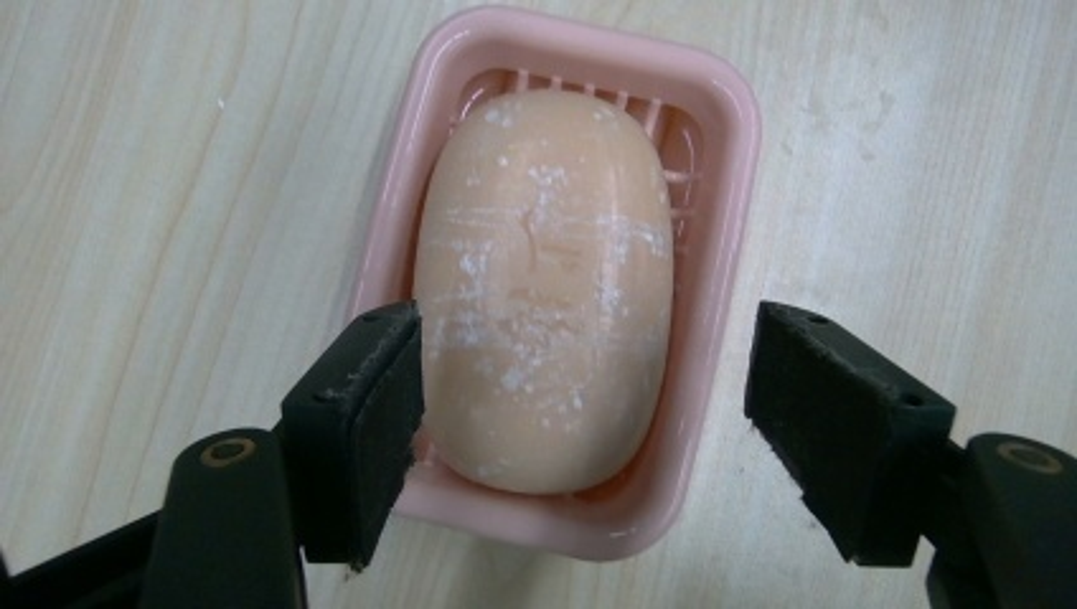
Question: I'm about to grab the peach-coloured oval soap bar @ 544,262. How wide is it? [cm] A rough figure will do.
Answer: about 6cm

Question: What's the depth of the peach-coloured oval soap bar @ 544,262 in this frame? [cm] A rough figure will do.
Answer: about 11cm

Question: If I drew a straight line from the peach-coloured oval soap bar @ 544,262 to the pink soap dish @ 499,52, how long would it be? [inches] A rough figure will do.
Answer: about 3in

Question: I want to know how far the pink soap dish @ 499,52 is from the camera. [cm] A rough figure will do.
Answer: about 15cm

